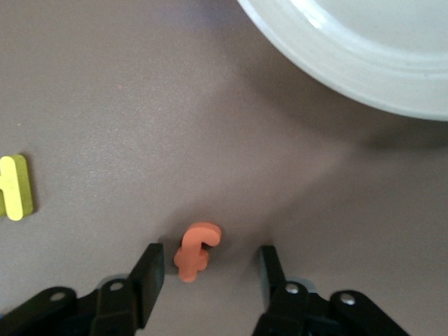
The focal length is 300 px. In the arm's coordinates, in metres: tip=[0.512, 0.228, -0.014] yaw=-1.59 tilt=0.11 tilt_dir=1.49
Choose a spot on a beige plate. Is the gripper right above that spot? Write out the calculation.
Beige plate: at (387, 33)
Spot straight below the gripper: (212, 261)
Gap right in the picture ≈ 0.081 m
Gap up in the picture ≈ 0.113 m
Picture right, in the arm's axes = (cos(yaw), sin(yaw)) = (cos(-1.59), sin(-1.59)) = (-0.019, -1.000)
Picture up, in the arm's axes = (-sin(yaw), cos(yaw)) = (1.000, -0.019)
Move = gap right * picture right + gap up * picture up = 0.081 * (-0.019, -1.000) + 0.113 * (1.000, -0.019) = (0.111, -0.083) m
Target = tip + move = (0.512, 0.228) + (0.111, -0.083) = (0.623, 0.145) m
Length of the move = sqrt(0.111^2 + (-0.083)^2) = 0.139 m
Lined up (within 0.02 m)? 0.139 >= 0.02, so no
